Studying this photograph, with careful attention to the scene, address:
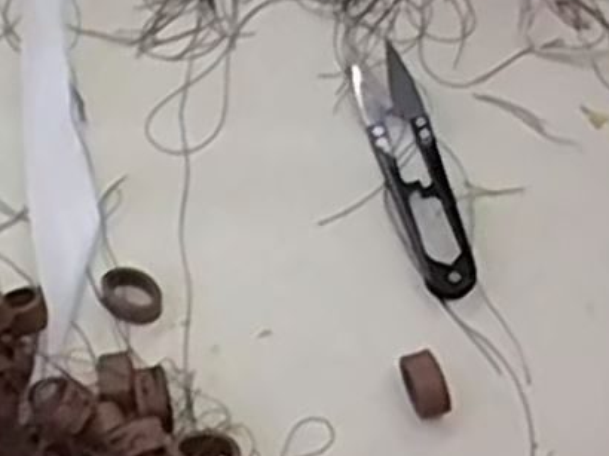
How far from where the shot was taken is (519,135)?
0.420 metres

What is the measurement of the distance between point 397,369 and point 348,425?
0.024 metres

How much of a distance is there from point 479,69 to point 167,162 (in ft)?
0.399

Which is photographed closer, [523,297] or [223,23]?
[523,297]

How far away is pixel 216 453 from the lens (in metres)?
0.344

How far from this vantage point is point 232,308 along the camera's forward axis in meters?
0.388

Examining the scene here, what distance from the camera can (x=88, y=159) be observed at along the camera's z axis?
40.6 cm

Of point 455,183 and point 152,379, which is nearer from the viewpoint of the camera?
point 152,379

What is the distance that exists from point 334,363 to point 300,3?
14.8 centimetres

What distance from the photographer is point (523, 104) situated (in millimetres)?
428

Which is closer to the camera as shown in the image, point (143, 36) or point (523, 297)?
point (523, 297)

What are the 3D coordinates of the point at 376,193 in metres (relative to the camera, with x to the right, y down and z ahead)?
(0.025, -0.012, 0.404)

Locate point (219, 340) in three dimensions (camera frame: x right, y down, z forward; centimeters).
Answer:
(-2.8, 3.7, 38.2)

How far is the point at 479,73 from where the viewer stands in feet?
1.422

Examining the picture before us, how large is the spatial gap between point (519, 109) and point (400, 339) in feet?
0.337

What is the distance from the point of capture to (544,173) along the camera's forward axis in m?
0.411

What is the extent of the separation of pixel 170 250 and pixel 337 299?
0.059 m

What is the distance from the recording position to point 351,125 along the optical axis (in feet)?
1.372

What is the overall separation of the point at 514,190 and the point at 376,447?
0.105 metres

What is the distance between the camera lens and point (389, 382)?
374mm

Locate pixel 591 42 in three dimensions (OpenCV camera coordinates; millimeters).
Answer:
(109, -70, 442)
